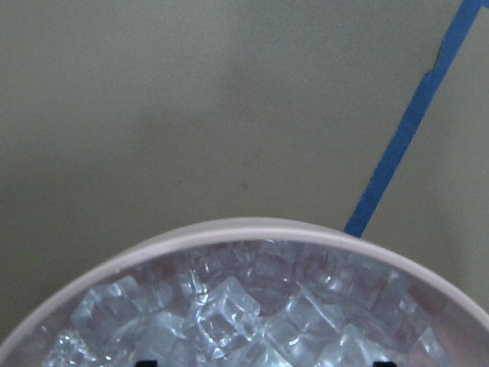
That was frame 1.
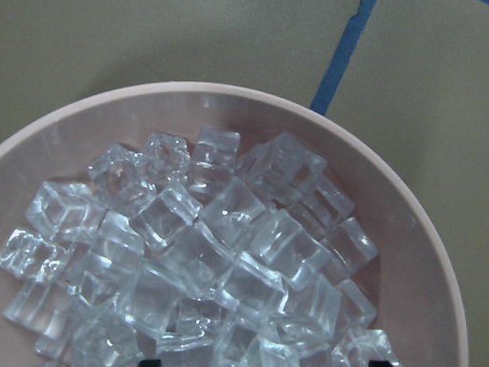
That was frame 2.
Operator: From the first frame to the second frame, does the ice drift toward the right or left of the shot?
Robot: left
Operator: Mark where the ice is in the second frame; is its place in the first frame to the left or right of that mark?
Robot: right
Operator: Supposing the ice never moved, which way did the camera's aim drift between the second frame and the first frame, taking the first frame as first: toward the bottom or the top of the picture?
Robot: the bottom
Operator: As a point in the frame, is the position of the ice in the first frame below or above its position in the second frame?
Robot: below
